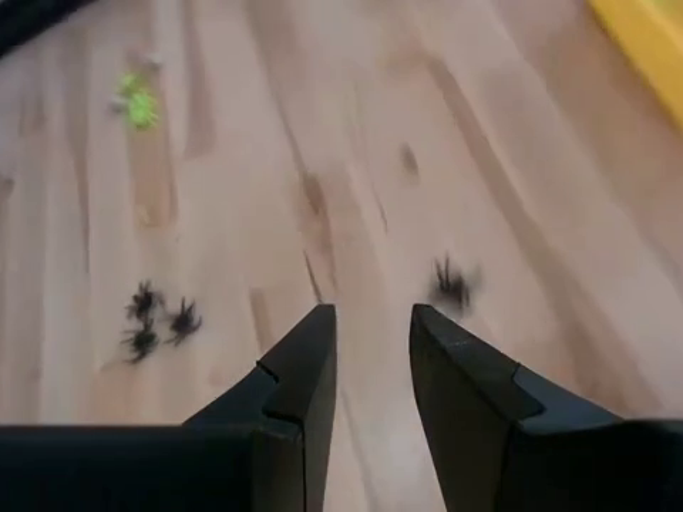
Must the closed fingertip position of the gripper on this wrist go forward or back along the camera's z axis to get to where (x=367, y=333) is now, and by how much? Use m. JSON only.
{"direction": "forward", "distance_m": 0.155}

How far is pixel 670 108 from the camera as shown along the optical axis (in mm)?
244

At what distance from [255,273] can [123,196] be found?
0.153 m

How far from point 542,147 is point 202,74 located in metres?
0.285

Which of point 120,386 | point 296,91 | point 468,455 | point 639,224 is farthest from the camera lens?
point 296,91

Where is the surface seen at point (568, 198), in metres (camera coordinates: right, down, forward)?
(0.124, -0.031, 0.253)

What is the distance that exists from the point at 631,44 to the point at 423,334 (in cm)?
25.6

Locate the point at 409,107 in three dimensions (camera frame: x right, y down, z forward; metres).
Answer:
(0.045, -0.100, 0.310)

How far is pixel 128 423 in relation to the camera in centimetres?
29.8

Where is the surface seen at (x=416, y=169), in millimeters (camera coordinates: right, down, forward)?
(47, -54, 291)

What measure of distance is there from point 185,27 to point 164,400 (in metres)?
0.337

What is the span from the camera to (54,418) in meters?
0.319

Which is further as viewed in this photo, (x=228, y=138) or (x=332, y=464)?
(x=228, y=138)

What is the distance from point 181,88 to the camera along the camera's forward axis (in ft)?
1.311

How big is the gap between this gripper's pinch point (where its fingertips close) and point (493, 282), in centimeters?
15.9

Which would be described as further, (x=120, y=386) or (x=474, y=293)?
(x=120, y=386)

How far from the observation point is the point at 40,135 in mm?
449

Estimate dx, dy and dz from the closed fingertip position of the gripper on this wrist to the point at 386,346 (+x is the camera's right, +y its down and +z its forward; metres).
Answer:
(0.015, 0.032, 0.148)

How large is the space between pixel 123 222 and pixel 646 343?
0.356m

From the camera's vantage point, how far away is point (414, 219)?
0.280 metres

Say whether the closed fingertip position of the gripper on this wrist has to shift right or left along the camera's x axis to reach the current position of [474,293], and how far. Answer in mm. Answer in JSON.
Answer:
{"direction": "right", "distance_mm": 62}

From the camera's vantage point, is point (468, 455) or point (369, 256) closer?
point (468, 455)

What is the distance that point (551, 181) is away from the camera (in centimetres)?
25.9

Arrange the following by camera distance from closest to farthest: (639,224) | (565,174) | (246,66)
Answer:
(639,224) < (565,174) < (246,66)

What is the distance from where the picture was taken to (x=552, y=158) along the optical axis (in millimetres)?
264

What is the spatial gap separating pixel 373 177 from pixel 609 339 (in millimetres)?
161

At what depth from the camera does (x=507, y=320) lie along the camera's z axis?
0.241 m
